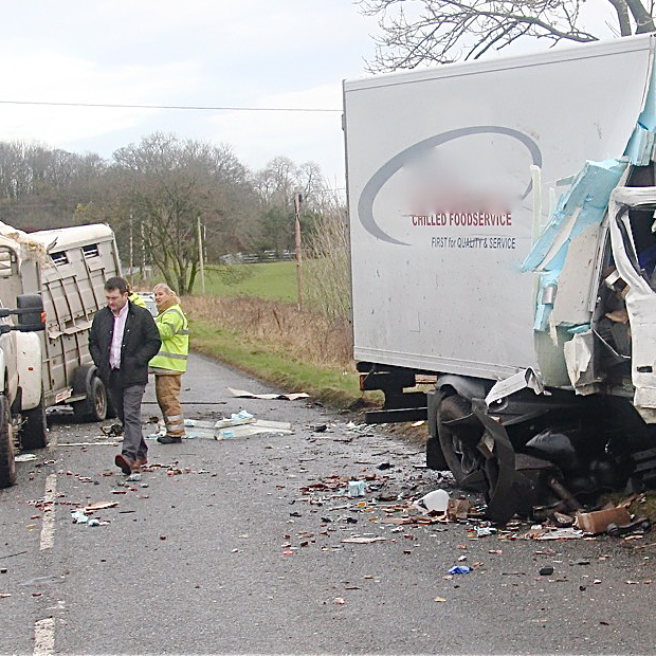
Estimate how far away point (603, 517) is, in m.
8.461
